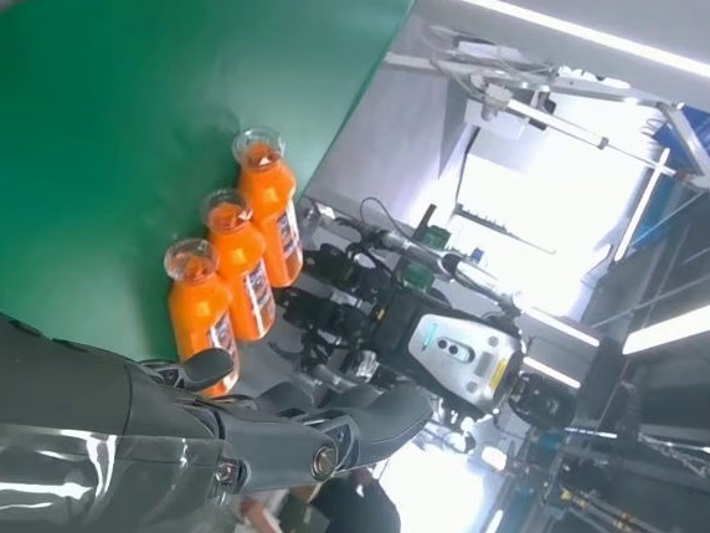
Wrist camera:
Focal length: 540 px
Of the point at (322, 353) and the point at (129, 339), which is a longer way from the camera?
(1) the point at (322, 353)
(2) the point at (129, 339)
(1)
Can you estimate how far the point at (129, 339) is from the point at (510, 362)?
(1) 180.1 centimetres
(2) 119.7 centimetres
(2)
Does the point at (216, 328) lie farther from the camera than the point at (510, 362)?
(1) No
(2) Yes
(1)
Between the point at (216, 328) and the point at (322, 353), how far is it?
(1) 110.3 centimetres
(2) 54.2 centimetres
(1)
